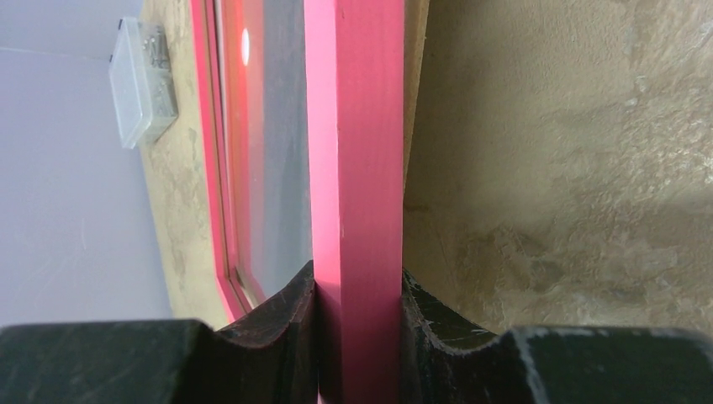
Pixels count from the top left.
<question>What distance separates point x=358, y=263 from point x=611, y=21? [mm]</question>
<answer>112 millimetres</answer>
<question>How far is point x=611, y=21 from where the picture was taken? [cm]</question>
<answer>11.6 centimetres</answer>
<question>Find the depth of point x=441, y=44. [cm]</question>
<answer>16.4 centimetres</answer>
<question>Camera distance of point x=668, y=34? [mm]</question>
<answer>106 millimetres</answer>
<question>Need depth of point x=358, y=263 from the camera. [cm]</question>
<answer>9.9 centimetres</answer>
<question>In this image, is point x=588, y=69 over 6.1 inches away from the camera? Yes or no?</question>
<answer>no</answer>
